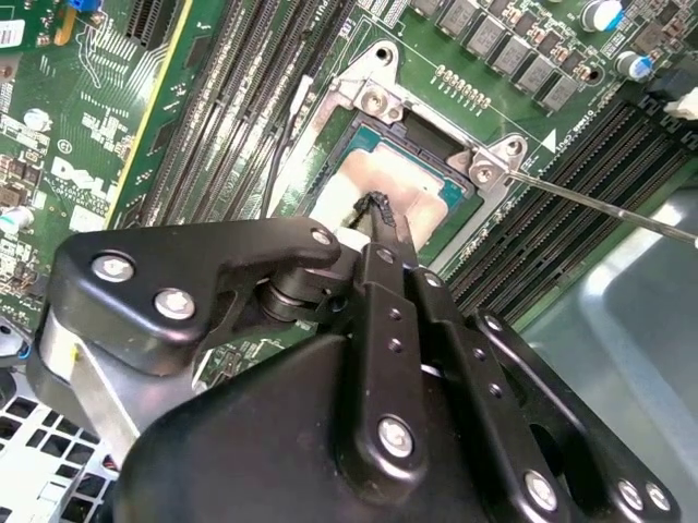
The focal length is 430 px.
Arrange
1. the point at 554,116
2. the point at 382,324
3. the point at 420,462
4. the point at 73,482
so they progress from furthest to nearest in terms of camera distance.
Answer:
1. the point at 73,482
2. the point at 554,116
3. the point at 382,324
4. the point at 420,462

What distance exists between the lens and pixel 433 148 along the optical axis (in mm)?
154

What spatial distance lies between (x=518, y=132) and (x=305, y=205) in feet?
0.266

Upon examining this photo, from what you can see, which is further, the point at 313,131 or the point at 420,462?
the point at 313,131

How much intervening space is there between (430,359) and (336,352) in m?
0.030

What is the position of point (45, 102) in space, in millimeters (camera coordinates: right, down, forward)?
(-106, -55, 150)

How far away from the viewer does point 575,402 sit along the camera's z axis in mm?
105

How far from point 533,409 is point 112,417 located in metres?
0.094

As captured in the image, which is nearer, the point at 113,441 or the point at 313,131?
the point at 113,441

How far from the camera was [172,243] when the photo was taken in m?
0.085

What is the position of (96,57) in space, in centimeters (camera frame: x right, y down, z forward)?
(-8.4, -6.7, 14.2)

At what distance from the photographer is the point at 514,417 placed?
8.2 centimetres

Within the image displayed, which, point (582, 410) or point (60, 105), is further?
point (60, 105)

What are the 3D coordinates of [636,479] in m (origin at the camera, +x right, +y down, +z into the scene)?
(0.060, 0.046, 0.088)

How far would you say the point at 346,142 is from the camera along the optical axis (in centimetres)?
15.2

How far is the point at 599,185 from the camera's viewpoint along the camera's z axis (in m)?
0.159

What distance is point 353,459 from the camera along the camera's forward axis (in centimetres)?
6.1

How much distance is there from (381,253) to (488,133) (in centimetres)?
6.3

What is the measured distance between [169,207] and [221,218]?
0.020 m

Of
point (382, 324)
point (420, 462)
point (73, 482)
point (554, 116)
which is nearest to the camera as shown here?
point (420, 462)

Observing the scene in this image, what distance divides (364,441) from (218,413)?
0.021 metres

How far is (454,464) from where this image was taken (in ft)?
0.242

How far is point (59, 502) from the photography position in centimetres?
21.5
